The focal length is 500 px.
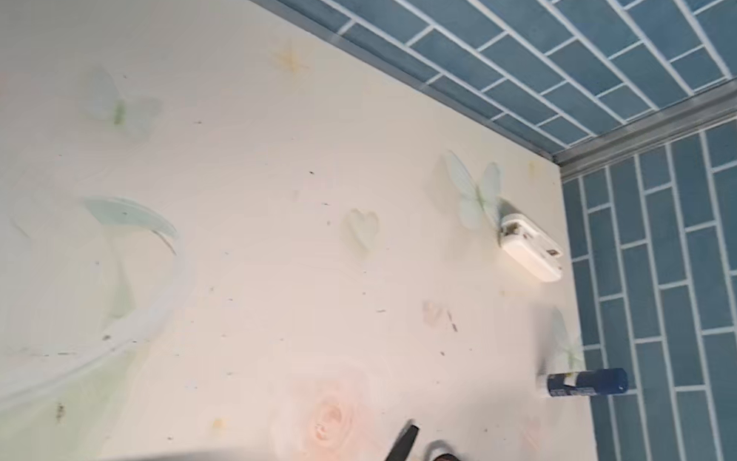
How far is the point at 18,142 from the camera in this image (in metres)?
0.275

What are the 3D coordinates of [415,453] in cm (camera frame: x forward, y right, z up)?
(41.0, 4.1, -18.1)

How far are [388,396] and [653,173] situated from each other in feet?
1.592

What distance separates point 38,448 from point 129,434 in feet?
0.137

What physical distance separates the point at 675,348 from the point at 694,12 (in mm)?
366

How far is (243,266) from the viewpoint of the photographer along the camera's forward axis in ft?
1.129

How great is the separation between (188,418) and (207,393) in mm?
18

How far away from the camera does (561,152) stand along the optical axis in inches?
29.67

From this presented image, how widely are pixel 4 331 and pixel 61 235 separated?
0.053 m

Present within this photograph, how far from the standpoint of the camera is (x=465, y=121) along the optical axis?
22.86 inches

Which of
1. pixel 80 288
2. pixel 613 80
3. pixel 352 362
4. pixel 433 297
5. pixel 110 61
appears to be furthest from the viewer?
pixel 613 80

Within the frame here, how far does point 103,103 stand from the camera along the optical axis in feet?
1.020

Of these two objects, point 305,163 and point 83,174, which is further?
point 305,163

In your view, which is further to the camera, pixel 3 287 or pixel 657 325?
pixel 657 325

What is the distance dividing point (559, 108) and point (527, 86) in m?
0.081

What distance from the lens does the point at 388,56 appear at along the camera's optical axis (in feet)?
1.732

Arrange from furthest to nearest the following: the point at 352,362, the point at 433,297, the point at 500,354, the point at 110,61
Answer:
the point at 500,354
the point at 433,297
the point at 352,362
the point at 110,61

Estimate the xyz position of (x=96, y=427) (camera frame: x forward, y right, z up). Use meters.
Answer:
(0.262, -0.144, -0.099)

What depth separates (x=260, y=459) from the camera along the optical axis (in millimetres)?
317

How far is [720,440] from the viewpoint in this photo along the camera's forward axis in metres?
0.554

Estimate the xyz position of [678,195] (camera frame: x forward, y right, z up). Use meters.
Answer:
(0.627, 0.401, 0.039)

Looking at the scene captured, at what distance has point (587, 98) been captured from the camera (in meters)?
0.629

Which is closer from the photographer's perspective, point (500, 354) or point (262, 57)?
point (262, 57)
